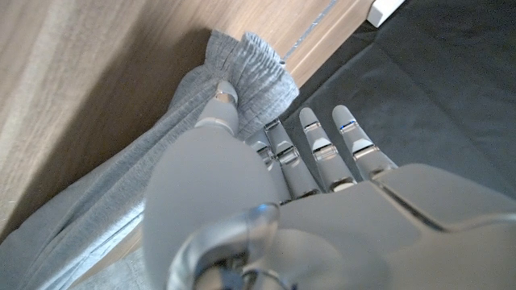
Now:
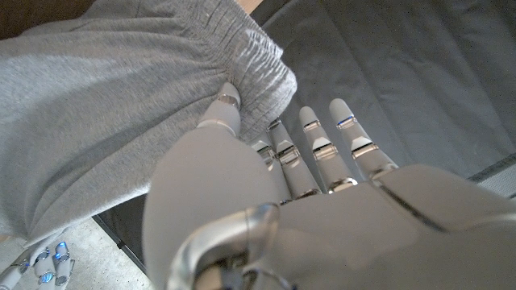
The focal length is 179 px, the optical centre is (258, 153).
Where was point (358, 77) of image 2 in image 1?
[440, 119]
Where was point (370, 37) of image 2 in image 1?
[451, 78]
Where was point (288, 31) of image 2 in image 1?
[353, 83]
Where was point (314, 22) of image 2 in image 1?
[380, 72]
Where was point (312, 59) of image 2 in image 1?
[381, 105]
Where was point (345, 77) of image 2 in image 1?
[423, 120]
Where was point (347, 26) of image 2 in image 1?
[420, 71]
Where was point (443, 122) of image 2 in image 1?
out of view
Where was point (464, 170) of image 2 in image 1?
out of view
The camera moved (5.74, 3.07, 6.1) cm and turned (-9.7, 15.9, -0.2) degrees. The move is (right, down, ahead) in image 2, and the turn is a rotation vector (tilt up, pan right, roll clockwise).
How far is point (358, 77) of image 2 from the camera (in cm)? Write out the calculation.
Same point in image 1: (440, 119)
Lens distortion: small, but non-square pixels can throw off triangulation
Depth ≈ 55.8 cm
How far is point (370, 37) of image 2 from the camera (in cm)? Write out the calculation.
Same point in image 1: (451, 78)
Lens distortion: small, but non-square pixels can throw off triangulation
Depth ≈ 53.9 cm
